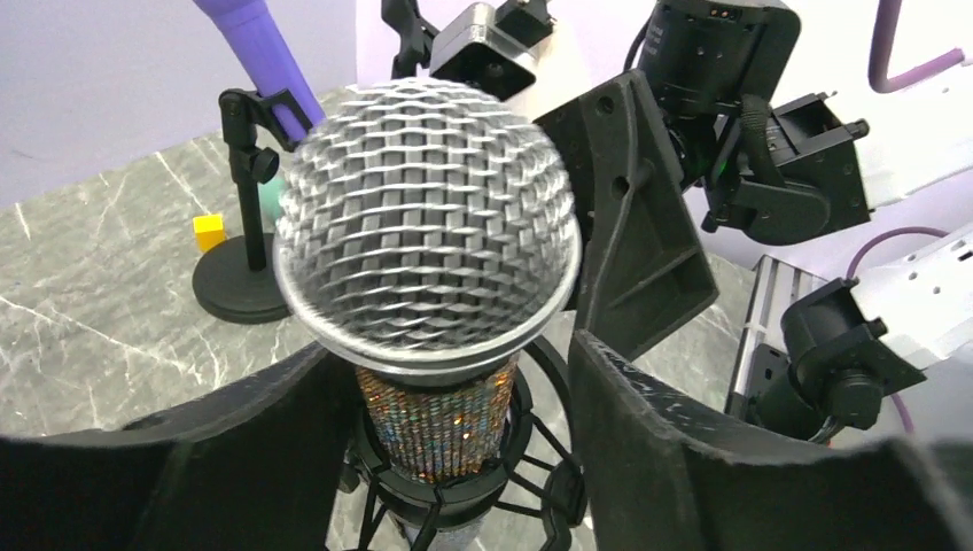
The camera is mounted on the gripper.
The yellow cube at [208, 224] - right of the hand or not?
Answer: No
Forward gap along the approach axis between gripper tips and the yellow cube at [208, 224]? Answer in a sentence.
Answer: In the gripper's forward direction, the gap from the tips to the yellow cube at [208, 224] measures 26.9cm.
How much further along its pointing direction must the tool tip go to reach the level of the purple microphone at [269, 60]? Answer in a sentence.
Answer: In the gripper's forward direction, the gap from the tips to the purple microphone at [269, 60] measures 24.7cm.
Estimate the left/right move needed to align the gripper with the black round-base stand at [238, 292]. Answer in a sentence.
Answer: Measured left/right from the fingertips, the black round-base stand at [238, 292] sits 22.1cm to the left.
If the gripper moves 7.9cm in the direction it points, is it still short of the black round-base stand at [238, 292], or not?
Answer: Yes
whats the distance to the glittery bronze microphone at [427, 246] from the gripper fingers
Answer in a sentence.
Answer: The gap between the jaw tips and the glittery bronze microphone at [427, 246] is about 7.6cm.
